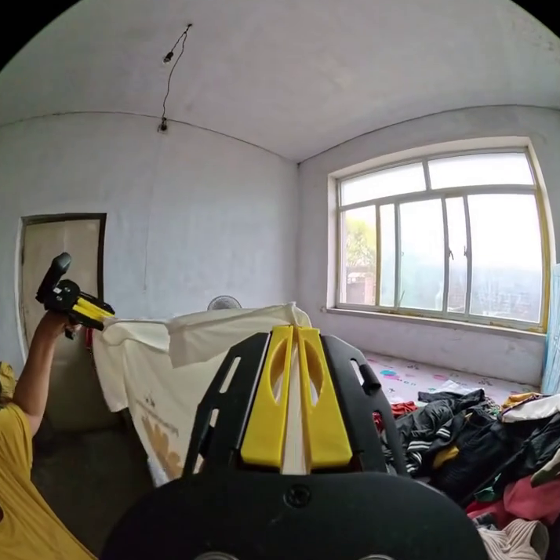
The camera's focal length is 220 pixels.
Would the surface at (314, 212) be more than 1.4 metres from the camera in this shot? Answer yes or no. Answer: Yes.
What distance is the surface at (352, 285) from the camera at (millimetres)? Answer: 2684
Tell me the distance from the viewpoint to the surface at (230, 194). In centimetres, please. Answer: 242.8
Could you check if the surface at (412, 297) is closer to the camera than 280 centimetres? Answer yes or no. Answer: Yes.
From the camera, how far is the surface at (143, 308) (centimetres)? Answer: 185.1
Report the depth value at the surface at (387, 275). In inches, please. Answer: 91.7
